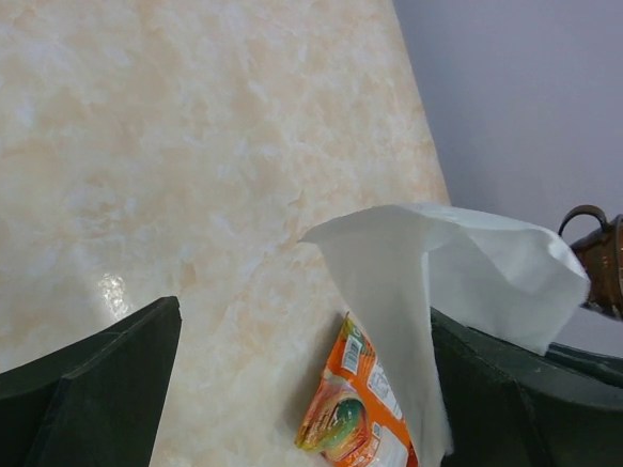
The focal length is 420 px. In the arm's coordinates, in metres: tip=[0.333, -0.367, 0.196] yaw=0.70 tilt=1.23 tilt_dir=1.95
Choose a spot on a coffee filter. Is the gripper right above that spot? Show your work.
Coffee filter: pixel (410, 300)
Going straight down, the gripper lands at: (118, 332)
Error right in the image ~ 0.009 m
Error up in the image ~ -0.001 m
Image right, in the arm's axes = (cos(yaw), sin(yaw)) = (cos(0.70), sin(0.70)) = (0.765, 0.644)
Image up, in the arm's axes = (-sin(yaw), cos(yaw)) = (-0.644, 0.765)
Move = error right * image right + error up * image up = 0.009 * (0.765, 0.644) + (-0.001) * (-0.644, 0.765) = (0.008, 0.005) m
New position = tip + move = (0.333, -0.367) + (0.008, 0.005) = (0.341, -0.362) m
Distance to move = sqrt(0.008**2 + 0.005**2) = 0.009 m
Lined up (within 0.02 m)? 0.009 < 0.02, so yes
